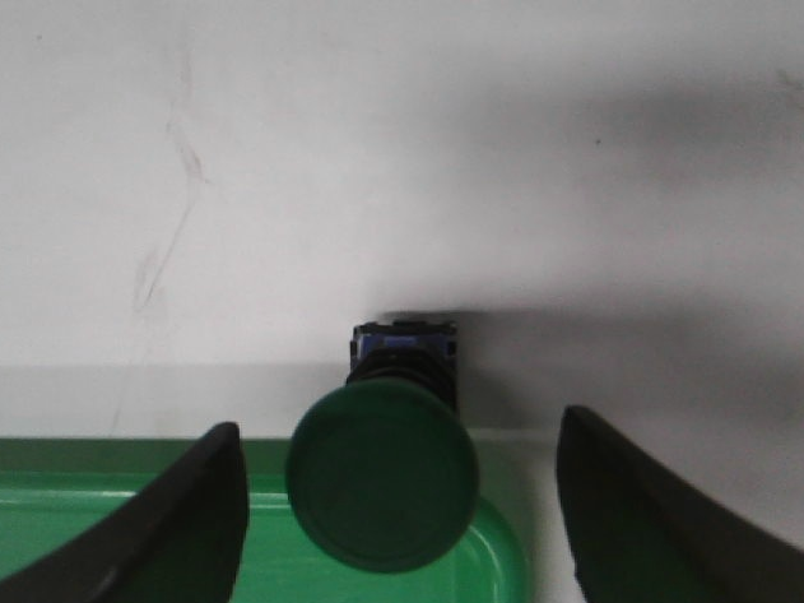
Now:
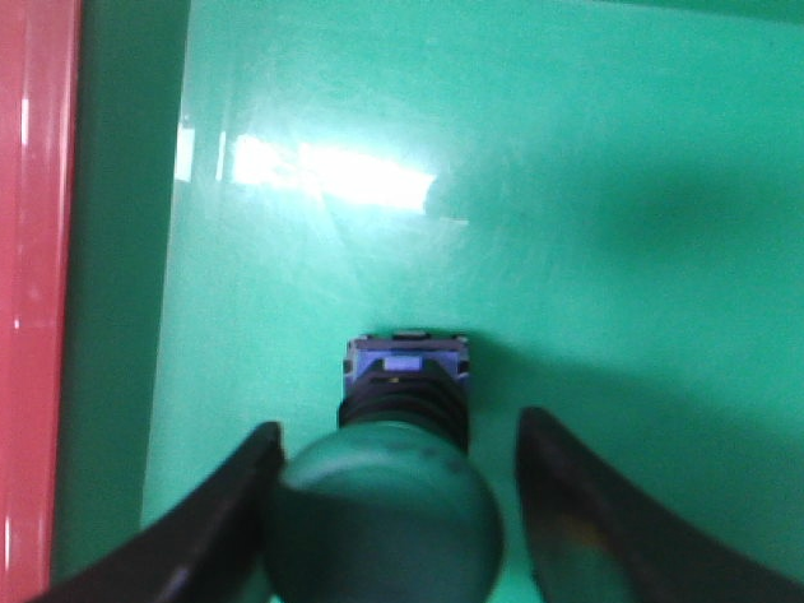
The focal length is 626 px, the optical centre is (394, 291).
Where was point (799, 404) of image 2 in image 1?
out of view
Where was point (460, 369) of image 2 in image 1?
moved
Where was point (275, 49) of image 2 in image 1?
out of view
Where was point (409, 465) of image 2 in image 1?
moved
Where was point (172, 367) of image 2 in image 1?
out of view
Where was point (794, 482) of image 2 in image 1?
out of view
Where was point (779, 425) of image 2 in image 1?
out of view
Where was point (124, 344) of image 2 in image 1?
out of view
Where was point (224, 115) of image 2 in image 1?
out of view
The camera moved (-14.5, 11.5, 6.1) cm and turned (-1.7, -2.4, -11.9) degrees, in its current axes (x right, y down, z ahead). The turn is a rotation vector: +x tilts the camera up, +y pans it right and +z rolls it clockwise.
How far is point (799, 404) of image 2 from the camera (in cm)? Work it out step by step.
Same point in image 1: out of view, so can't triangulate
Depth ≈ 16.3 cm
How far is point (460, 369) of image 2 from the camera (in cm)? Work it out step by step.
Same point in image 1: it moved, so can't triangulate
Depth ≈ 15.2 cm
